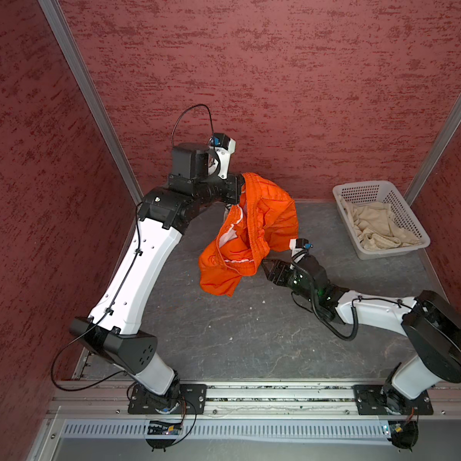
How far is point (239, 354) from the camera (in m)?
0.830
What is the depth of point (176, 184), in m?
0.511
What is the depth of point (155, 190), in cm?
48.6
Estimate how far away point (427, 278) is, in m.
1.025
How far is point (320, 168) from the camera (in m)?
1.125
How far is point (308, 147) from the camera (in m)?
1.051
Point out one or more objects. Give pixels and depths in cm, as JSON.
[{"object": "white slotted cable duct", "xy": [138, 430], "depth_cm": 71.1}]
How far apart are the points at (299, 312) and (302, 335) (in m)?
0.074
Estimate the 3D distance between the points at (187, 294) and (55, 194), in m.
0.485
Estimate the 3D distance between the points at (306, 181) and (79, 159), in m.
0.823
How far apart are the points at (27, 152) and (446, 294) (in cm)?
135.8
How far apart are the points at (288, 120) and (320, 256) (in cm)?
50.8
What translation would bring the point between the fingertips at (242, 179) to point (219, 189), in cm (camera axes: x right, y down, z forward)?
-4.0, 4.2, -11.3
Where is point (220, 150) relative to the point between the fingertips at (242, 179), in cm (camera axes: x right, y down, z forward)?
-3.9, -4.1, -11.4
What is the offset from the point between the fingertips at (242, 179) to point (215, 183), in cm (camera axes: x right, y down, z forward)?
-4.9, 3.1, -12.0
